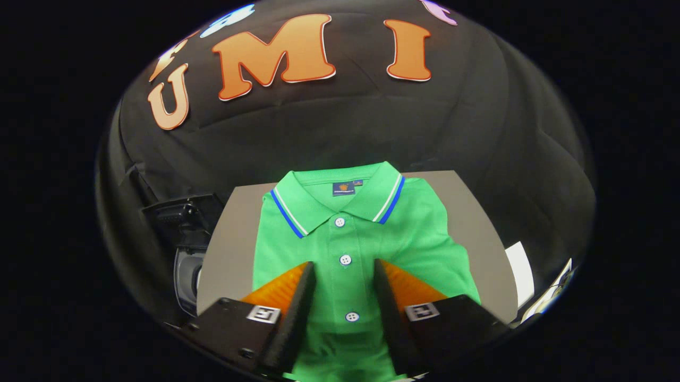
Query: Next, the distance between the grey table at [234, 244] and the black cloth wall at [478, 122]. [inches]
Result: Around 36.2 in, point to point.
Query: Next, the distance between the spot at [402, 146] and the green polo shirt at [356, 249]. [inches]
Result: Around 23.0 in, point to point.
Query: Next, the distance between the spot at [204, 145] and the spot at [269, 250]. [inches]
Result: Around 25.7 in, point to point.
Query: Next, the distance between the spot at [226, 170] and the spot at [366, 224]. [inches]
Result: Around 27.6 in, point to point.
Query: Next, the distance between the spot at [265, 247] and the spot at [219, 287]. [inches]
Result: Around 4.1 in, point to point.
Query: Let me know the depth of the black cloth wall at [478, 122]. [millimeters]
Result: It's roughly 509 mm from the lens.
